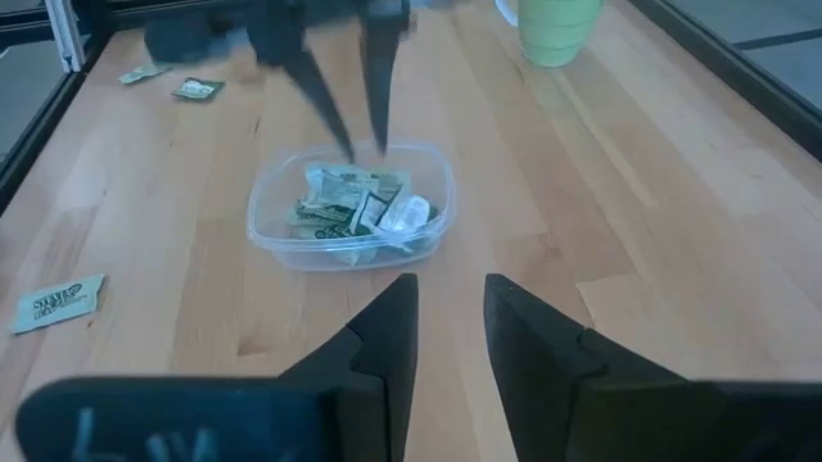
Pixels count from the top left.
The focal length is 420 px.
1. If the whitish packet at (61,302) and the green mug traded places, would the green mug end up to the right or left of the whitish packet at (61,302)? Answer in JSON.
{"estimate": "left"}
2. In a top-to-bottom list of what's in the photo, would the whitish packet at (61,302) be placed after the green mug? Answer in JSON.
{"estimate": "yes"}
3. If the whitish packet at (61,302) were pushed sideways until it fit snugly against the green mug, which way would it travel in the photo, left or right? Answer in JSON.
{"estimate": "right"}
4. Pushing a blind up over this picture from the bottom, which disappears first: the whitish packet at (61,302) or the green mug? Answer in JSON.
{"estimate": "the whitish packet"}
